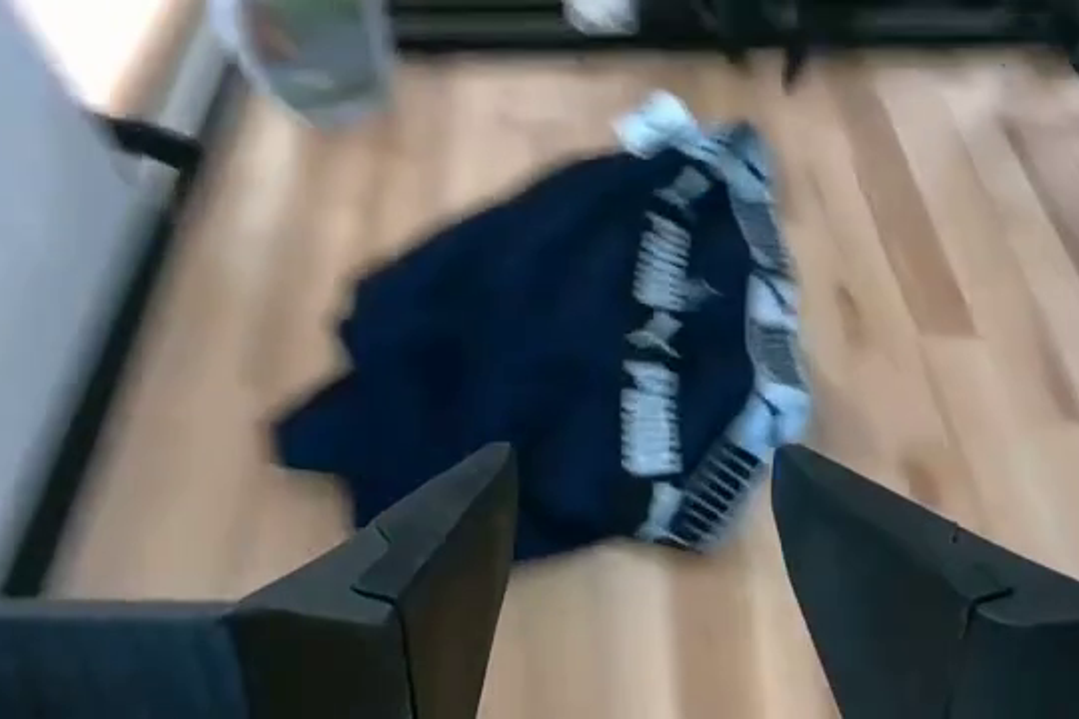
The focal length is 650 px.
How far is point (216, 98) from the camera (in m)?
0.53
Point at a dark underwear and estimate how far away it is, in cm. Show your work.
Location: (548, 380)
Endpoints: (357, 525), (786, 253)
Apparent size = √((786 - 357)² + (525 - 253)²) = 508 px
Physical size ≈ 31.3 cm
Depth = focal length · physical size / apparent size = 650 · 31.3 / 508 = 40.0 cm
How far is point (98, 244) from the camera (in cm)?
40.0
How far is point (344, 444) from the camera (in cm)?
36.3
